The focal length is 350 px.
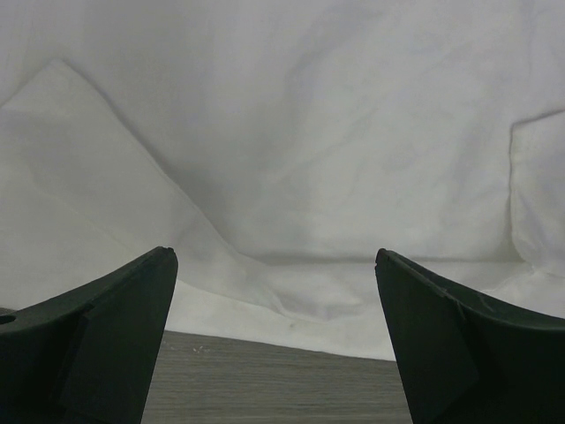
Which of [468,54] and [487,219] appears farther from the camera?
[487,219]

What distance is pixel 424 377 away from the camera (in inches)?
4.00

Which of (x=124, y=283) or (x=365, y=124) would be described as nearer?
(x=124, y=283)

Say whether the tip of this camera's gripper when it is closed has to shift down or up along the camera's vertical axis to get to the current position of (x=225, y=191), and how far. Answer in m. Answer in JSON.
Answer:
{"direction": "up", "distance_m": 0.032}

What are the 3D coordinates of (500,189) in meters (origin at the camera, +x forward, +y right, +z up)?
(0.275, 0.174, 0.020)

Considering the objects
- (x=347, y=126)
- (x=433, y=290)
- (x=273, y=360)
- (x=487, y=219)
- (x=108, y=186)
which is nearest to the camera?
(x=433, y=290)

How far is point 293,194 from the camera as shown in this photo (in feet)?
0.734

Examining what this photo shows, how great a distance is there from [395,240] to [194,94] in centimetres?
17.0

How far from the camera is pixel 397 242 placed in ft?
0.839

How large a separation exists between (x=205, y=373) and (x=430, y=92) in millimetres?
248

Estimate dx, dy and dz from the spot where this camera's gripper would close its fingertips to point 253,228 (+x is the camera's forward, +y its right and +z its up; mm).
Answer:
(71, -15, 9)

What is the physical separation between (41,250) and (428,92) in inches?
10.15

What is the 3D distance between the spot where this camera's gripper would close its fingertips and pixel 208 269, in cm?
8.0

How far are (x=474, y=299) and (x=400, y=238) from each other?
6.68 inches

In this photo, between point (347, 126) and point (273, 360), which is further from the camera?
point (273, 360)

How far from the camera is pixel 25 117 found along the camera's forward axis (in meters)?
0.174

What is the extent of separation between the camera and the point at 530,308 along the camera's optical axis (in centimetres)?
31.6

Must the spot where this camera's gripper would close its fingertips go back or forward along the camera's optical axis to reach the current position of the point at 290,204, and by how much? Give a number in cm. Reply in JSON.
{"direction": "forward", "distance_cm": 7.5}

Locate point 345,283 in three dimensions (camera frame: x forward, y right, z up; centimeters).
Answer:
(23.5, 4.2, -4.7)

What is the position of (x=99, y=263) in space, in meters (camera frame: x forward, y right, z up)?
(0.195, -0.104, -0.028)

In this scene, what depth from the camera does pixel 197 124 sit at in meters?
0.198

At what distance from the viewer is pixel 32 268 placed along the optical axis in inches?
7.21

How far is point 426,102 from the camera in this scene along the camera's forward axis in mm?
239

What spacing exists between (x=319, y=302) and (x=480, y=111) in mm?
183

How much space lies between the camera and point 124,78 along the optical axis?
0.599 ft

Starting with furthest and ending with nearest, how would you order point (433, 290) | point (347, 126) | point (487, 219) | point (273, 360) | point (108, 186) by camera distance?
point (487, 219)
point (273, 360)
point (347, 126)
point (108, 186)
point (433, 290)

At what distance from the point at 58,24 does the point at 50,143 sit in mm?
59
